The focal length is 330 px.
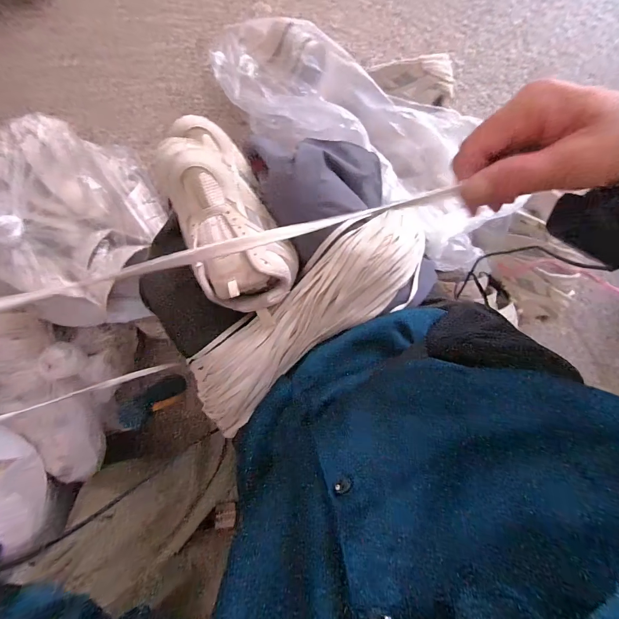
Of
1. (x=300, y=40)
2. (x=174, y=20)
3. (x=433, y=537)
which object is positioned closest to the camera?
(x=433, y=537)

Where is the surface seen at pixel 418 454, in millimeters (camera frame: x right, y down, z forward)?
(116, 154, 347)

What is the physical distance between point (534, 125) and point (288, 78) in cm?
64.8

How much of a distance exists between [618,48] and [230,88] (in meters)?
0.926

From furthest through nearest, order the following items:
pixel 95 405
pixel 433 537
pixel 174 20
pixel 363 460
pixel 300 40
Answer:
pixel 174 20 → pixel 95 405 → pixel 300 40 → pixel 363 460 → pixel 433 537

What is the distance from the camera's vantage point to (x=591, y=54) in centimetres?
78.3

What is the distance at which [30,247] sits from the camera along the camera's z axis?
0.624m

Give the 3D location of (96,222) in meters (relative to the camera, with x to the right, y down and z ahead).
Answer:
(-0.426, -0.174, 0.651)

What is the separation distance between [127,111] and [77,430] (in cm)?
80.9

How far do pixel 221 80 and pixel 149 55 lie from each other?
30.9 centimetres

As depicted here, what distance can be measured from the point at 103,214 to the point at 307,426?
0.571 meters

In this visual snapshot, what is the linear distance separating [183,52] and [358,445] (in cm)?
101.3

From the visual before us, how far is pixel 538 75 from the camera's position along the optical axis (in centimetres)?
78.3

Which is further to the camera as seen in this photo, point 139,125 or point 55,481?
point 139,125

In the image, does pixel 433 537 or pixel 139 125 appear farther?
pixel 139 125

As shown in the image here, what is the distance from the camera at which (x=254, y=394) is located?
0.448 m

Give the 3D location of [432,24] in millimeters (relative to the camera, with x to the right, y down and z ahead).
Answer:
(306, -708, 809)

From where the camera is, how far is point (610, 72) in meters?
0.784

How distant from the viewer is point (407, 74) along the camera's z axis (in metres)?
0.722

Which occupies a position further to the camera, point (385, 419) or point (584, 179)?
point (385, 419)

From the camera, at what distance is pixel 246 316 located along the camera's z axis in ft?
1.496

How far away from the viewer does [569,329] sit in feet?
2.762

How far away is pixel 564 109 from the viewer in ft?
0.598
